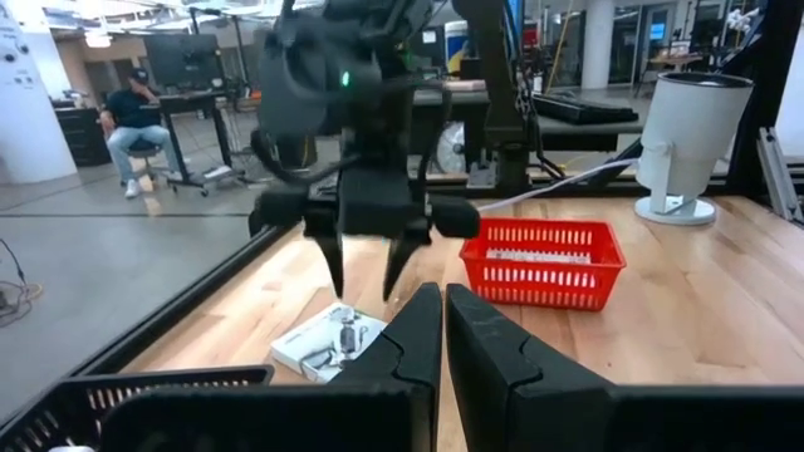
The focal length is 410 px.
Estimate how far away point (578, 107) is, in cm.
96.3
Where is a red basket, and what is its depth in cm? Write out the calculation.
Position in the image: (554, 265)
Endpoints: (463, 261), (623, 266)
Span in pixels = sqrt((623 - 463)**2 + (266 - 261)**2) = 160 px
True span ~ 15.1 cm
Distance from the camera = focal length * true span / span in pixels = 410 * 15.1 / 160 = 38.7 cm
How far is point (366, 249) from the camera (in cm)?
60.1
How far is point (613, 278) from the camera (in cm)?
38.3
